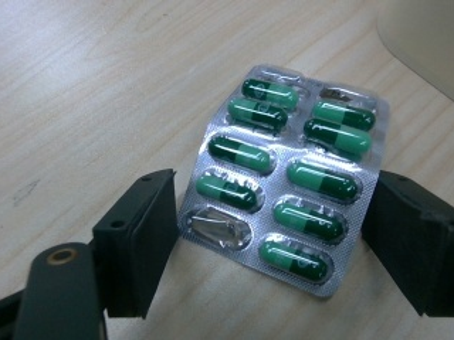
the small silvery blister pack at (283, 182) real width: 5.6 centimeters.
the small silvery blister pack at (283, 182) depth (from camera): 9.8 centimeters.
